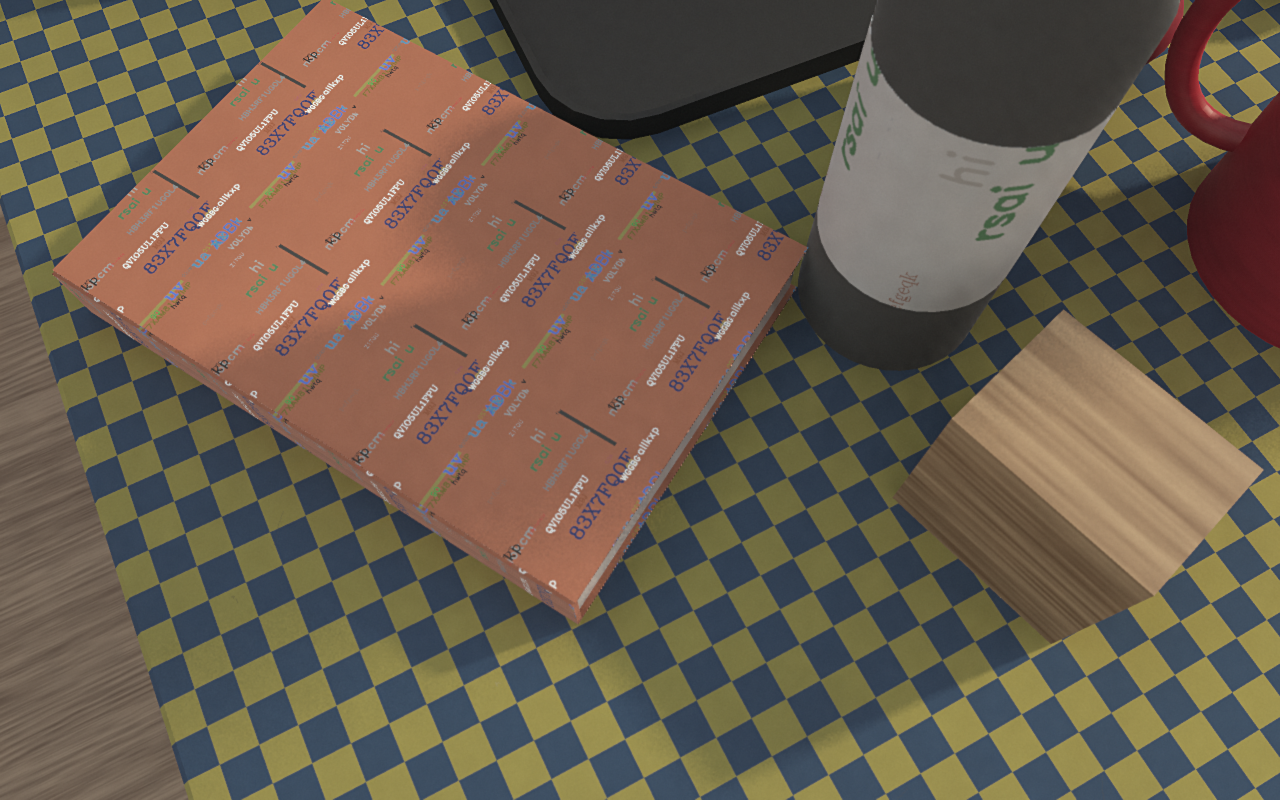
the book at (443,296) / the block at (1074,482) distance	18.5 cm.
the block at (1074,482) depth from viewpoint	24.5 cm.
depth difference (the spot at (3,138) farther than the spot at (1047,444))	11.4 cm.
camera proximity the spot at (897,124) vs the book at (443,296)	The spot at (897,124).
the spot at (537,262) z-depth	31.3 cm.
the spot at (965,60) depth value	20.5 cm.
camera depth of the spot at (911,226)	25.6 cm.
